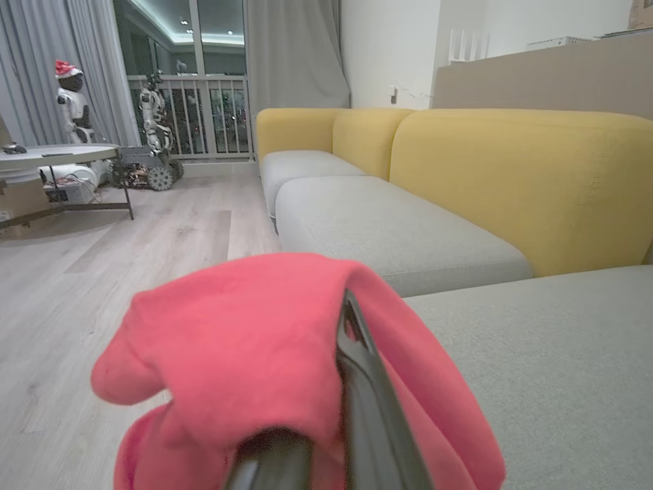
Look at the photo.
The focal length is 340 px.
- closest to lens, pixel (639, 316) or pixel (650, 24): pixel (639, 316)
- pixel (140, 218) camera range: 226.4 cm
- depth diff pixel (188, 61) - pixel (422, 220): 244.2 cm
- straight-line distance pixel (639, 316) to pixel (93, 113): 395.1 cm
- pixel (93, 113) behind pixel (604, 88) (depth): 218.7 cm
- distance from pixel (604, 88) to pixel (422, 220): 62.7 cm
